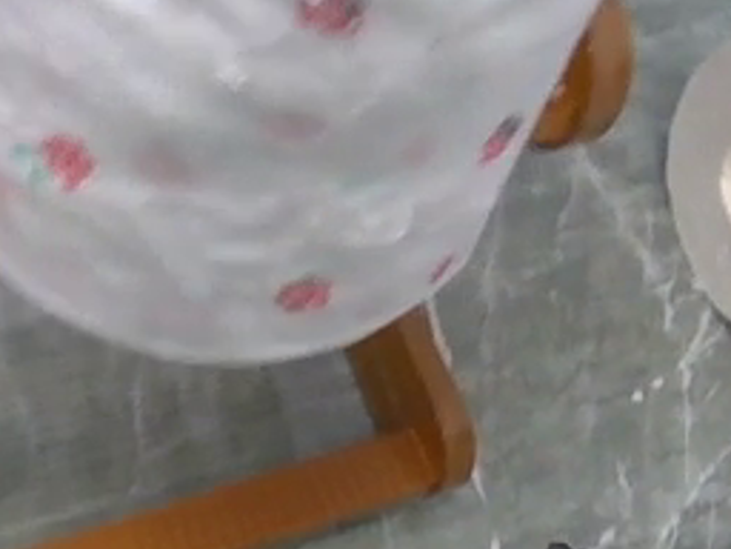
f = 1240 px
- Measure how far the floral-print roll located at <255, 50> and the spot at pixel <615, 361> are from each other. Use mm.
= 316
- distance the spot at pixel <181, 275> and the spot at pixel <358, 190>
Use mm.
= 33
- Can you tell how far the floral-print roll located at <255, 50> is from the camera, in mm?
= 159
